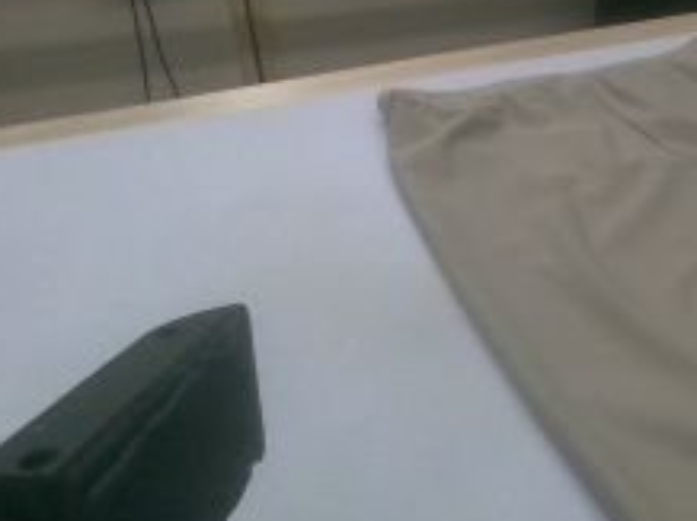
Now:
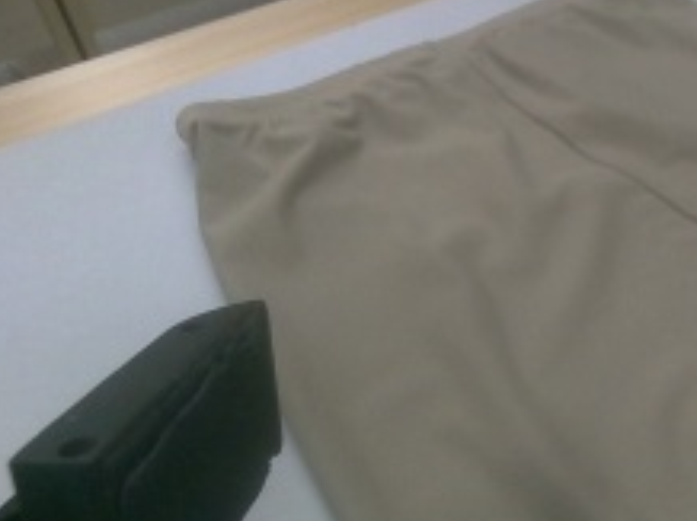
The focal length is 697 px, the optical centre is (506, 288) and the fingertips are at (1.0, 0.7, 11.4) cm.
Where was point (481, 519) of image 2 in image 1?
[553, 307]
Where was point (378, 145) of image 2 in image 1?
[512, 126]
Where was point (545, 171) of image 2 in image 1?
[629, 149]
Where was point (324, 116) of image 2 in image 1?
[478, 104]
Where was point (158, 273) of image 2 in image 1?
[353, 175]
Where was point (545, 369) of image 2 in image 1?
[608, 246]
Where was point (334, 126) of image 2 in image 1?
[484, 109]
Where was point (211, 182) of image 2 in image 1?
[399, 128]
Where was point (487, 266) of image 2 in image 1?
[577, 193]
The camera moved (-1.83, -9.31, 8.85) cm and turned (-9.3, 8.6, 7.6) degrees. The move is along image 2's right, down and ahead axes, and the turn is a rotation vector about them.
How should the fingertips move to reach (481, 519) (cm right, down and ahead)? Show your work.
Match in image 1: (553, 307)
Lens distortion: small
With the camera's turn undone = (553, 307) rotated by (9.3, -8.6, -7.6) degrees = (443, 194)
Parallax in y = 194 - 519 = -325 px
Pixels from centre = 194 - 288 = -94 px
Depth = (focal length * move down - pixels from centre * move ahead) / parallax = (697 * (-9.31) - (-94) * 8.85) / (-325) = (-6489.07 - (-831.9)) / (-325) = -5657.17 / (-325) = 17.4 cm
Right of the camera = (x - centre x) * depth / focal length = (481 - 506) * 17.4 / 697 = -0.6 cm
Down from the camera = (y - centre y) * depth / focal length = (519 - 288) * 17.4 / 697 = 5.8 cm
From the fingertips = (right, down, depth) - fingertips = (-0.6, 5.8, 17.4) - (1.0, 0.7, 11.4) = (-1.6, 5.1, 6.0) cm
Would closing now pinch that exact spot? no
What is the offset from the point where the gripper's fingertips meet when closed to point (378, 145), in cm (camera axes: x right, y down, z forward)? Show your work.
Match in image 1: (512, 126)
Lens distortion: small
With the camera's turn undone = (512, 126) rotated by (9.3, -8.6, -7.6) degrees = (373, 6)
Parallax in y = 6 - 145 = -139 px
Pixels from centre = 6 - 288 = -282 px
Depth = (focal length * move down - pixels from centre * move ahead) / parallax = (697 * (-9.31) - (-282) * 8.85) / (-139) = (-6489.07 - (-2495.7)) / (-139) = -3993.37 / (-139) = 28.7 cm
Right of the camera = (x - centre x) * depth / focal length = (378 - 506) * 28.7 / 697 = -5.3 cm
Down from the camera = (y - centre y) * depth / focal length = (145 - 288) * 28.7 / 697 = -5.9 cm
From the fingertips = (right, down, depth) - fingertips = (-5.3, -5.9, 28.7) - (1.0, 0.7, 11.4) = (-6.3, -6.6, 17.3) cm
Would closing now pinch that exact spot? no
